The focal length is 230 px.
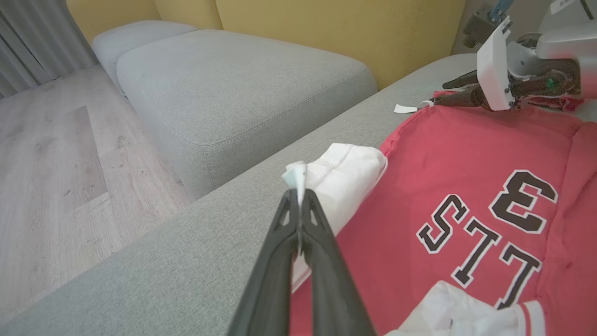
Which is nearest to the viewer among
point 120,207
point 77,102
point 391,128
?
point 391,128

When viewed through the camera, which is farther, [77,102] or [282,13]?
[77,102]

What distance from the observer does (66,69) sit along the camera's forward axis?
2.27 metres

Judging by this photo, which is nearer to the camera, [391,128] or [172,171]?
[391,128]

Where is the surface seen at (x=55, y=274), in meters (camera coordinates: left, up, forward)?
(0.717, -0.284, 0.632)

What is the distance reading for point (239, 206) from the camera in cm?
26.3

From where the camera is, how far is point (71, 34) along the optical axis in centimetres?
216.6

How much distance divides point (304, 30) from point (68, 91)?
7.371 ft

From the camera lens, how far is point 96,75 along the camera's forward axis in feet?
6.71

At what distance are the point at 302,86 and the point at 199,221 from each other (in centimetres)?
40.6

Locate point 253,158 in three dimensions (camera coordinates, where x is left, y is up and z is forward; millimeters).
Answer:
(91, 39, 465)

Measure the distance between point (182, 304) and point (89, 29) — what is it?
2769 mm

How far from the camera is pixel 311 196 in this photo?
0.323 ft

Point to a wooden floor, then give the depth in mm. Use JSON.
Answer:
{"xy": [47, 164], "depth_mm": 1067}

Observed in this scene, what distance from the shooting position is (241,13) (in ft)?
3.48

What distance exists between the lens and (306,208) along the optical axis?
91mm

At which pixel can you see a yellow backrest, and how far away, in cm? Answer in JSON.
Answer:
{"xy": [326, 23], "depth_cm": 73.9}

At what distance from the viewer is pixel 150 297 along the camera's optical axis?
0.646 feet

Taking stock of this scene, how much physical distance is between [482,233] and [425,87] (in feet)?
1.06
